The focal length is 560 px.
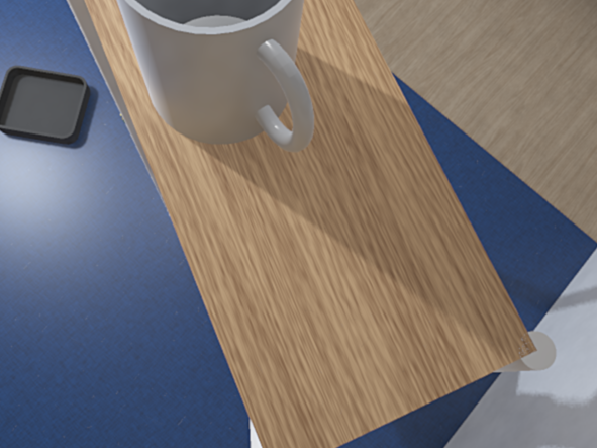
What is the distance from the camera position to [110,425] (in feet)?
2.539

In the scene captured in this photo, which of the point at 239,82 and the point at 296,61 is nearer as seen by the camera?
the point at 239,82

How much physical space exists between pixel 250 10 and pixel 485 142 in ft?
5.101

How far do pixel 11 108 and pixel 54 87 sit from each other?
73 mm

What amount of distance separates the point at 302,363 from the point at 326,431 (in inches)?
1.39

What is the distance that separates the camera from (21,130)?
85.2 centimetres

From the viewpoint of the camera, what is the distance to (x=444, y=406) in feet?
2.691

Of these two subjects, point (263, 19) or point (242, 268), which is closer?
point (263, 19)

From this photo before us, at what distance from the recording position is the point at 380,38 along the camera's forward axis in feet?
5.981

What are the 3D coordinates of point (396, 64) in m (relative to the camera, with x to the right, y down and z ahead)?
(0.313, -0.510, 1.803)

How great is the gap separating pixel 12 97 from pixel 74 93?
3.75 inches

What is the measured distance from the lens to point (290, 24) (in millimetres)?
245

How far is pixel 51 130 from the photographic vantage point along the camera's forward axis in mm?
878

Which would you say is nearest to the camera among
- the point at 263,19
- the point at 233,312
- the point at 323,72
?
the point at 263,19

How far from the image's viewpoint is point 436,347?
301 millimetres

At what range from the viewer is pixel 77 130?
0.873 meters

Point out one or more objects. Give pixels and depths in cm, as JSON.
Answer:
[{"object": "tray", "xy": [41, 104], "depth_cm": 88.9}]

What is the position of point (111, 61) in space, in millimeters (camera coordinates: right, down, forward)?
(-110, -96, 330)
